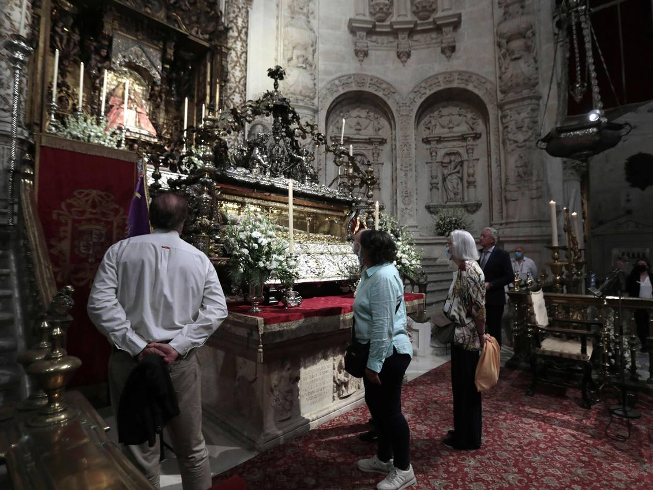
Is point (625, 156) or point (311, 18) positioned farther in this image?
point (625, 156)

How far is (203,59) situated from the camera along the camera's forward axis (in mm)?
8162

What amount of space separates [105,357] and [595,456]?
4.67 m

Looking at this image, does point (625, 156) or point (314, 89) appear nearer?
point (314, 89)

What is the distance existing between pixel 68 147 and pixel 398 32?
389 inches

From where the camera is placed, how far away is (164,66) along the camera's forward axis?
7792 mm

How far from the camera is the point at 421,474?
103 inches

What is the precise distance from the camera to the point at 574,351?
3.90m

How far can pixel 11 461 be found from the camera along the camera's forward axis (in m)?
0.92

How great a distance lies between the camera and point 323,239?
4.46m

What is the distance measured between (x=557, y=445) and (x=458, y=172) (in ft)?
28.4

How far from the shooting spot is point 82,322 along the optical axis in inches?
152

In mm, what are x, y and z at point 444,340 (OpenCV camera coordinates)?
(1978, 1595, 5939)

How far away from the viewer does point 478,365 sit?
2.77 metres

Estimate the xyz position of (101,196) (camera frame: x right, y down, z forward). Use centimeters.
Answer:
(-246, -54, 410)

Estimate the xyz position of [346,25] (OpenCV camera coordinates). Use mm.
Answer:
(623, -6469, 10571)

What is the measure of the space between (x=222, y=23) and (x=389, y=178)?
18.9 ft

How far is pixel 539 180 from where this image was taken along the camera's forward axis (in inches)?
346

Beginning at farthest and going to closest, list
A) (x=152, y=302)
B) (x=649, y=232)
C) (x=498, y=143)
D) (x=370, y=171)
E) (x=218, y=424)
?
1. (x=649, y=232)
2. (x=498, y=143)
3. (x=370, y=171)
4. (x=218, y=424)
5. (x=152, y=302)

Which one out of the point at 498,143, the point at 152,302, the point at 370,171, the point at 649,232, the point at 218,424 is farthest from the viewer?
the point at 649,232

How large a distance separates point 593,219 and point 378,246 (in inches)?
612

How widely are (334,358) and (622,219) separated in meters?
14.6

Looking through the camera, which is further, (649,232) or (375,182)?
(649,232)
